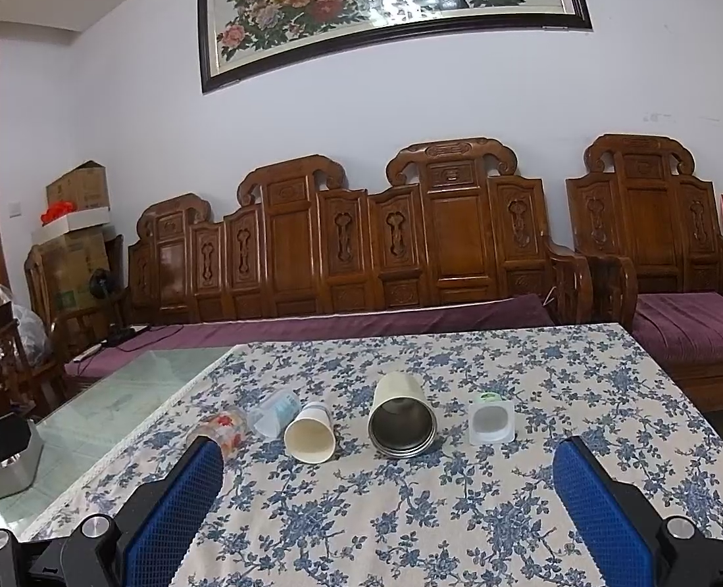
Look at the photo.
Operator: Point (542, 180) and point (506, 427): which is further from the camera? Reply in plain English.
Robot: Given point (542, 180) and point (506, 427), the farther one from the lens is point (542, 180).
Operator: Seen from the camera, which is farther off, point (225, 93) or point (705, 273)? Reply in plain English.
Robot: Of the pair point (225, 93) and point (705, 273), the one farther out is point (225, 93).
Operator: Given point (49, 297) and point (692, 303), return the one closer to the camera. Reply in plain English.
Robot: From the camera's viewpoint, the closer of point (49, 297) and point (692, 303) is point (692, 303).
Operator: How far from the camera would you say point (214, 200) is? Reply in plain English.
Robot: From the lens, point (214, 200) is about 6.2 feet away.
Operator: What's the length of the vector from point (542, 180) to point (705, 273)? Reply in plain English.
Robot: Point (542, 180) and point (705, 273) are 2.6 feet apart.
